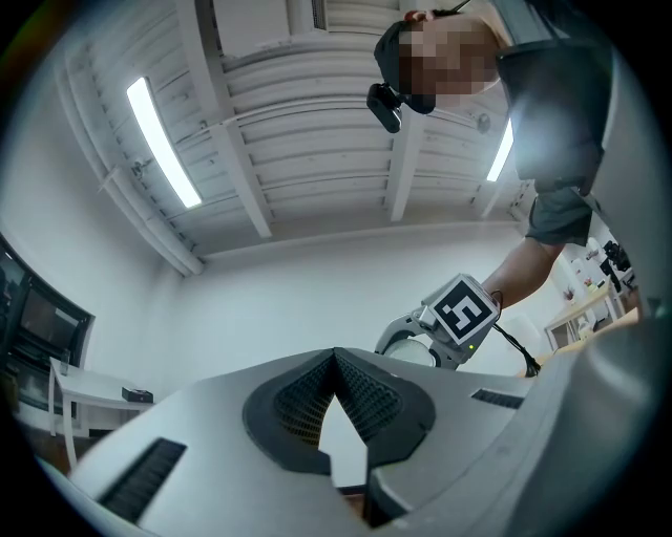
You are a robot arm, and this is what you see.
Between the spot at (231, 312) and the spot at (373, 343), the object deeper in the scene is the spot at (231, 312).
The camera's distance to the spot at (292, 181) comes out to 1.62 meters.
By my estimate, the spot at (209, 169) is 1.31 meters from the camera.
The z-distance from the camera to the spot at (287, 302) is 1.60 meters.
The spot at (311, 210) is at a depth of 1.93 meters.
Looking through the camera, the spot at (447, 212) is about 1.97 meters away.
